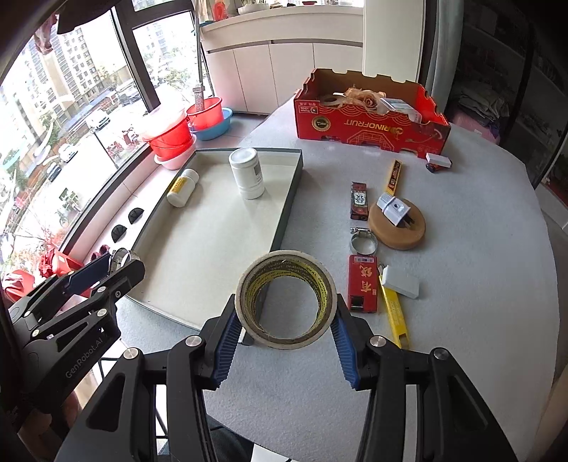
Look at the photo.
If the brown disc were moved halfway toward the tape roll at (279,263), would it then be right of the tape roll in the camera's view?
Answer:
yes
When swapping the brown disc and the tape roll, which object travels toward the right of the frame: the brown disc or the tape roll?
Answer:
the tape roll
For an observer way out past the tape roll and the brown disc, facing the camera, which would be the foreground object, the tape roll or the brown disc?
Answer:
the brown disc
Consider two claims. First: the tape roll is farther from the lens than the brown disc. Second: the brown disc is farther from the lens than the tape roll. Which one is correct, the second claim or the first claim?
Answer:
the second claim
